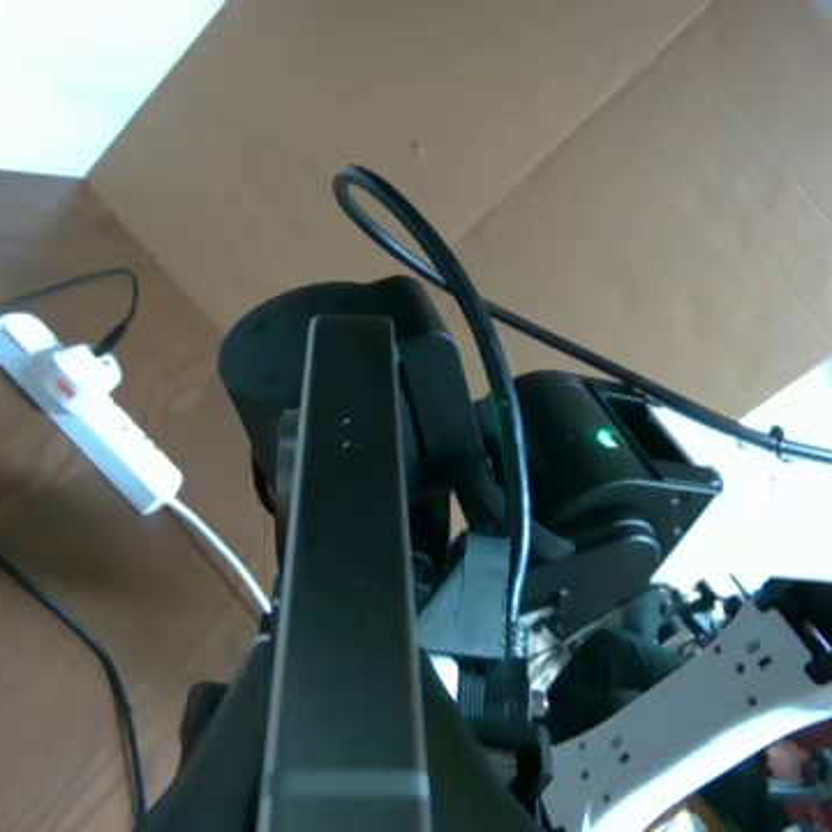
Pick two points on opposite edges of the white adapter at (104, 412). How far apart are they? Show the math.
Actual size ≈ 20.5 cm
Endpoints: (9, 313), (177, 488)
Size in the image = √((177 − 9)² + (488 − 313)²) = 243 px
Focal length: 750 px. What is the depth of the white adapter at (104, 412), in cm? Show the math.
Distance = focal length × actual size ÷ size in the image = 750 × 20.5 ÷ 243 = 63.3 cm
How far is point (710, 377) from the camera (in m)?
0.924
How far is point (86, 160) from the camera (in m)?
1.000
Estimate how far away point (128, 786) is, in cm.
45.6
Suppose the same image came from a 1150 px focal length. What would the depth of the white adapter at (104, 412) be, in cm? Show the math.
Distance = focal length × actual size ÷ size in the image = 1150 × 20.5 ÷ 243 = 97.0 cm
